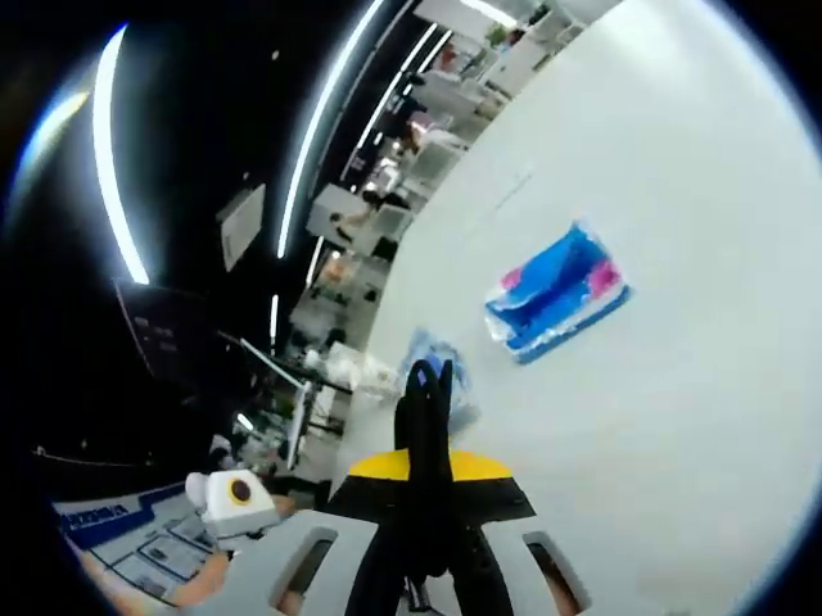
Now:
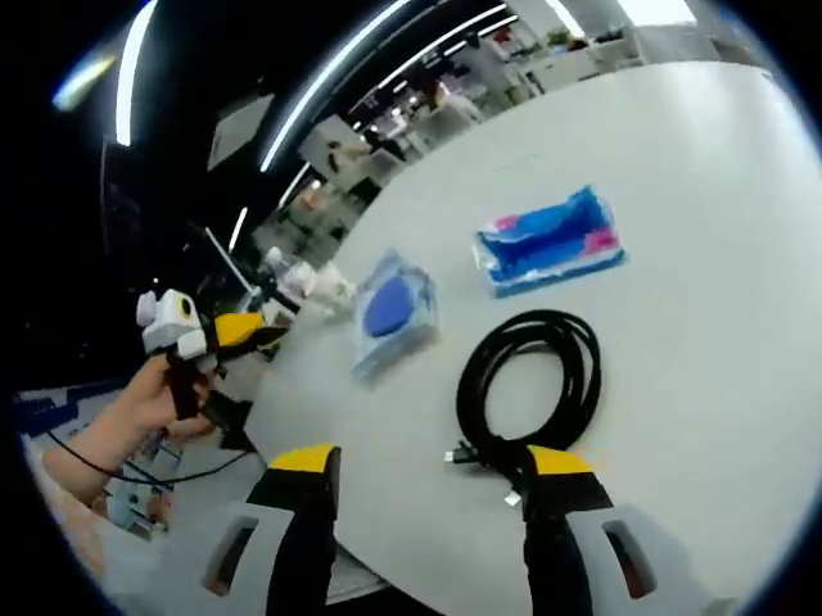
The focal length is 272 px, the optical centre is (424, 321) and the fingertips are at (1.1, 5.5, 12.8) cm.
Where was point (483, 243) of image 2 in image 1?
[493, 313]
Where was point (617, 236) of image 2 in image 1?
[617, 270]
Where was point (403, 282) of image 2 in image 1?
[437, 360]
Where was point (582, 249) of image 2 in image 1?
[588, 293]
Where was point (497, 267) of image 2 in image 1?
[513, 334]
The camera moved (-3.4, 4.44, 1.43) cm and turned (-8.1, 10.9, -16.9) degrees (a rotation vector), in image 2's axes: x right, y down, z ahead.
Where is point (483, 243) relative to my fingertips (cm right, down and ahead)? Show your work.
Match in image 1: (493, 313)
Lens distortion: too large to triangulate
Depth ≈ 25.5 cm
Right of the camera ≈ 5.8 cm
Down from the camera ≈ -7.6 cm
Offset = (right, down, depth) - fingertips = (5.8, -7.6, 25.5) - (1.1, 5.5, 12.8) = (4.7, -13.1, 12.7) cm
Would closing now pinch that exact spot? no
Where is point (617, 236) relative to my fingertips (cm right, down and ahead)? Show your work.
Match in image 1: (617, 270)
Lens distortion: too large to triangulate
Depth ≈ 17.5 cm
Right of the camera ≈ 15.8 cm
Down from the camera ≈ -6.9 cm
Offset = (right, down, depth) - fingertips = (15.8, -6.9, 17.5) - (1.1, 5.5, 12.8) = (14.7, -12.4, 4.7) cm
Would closing now pinch that exact spot? no
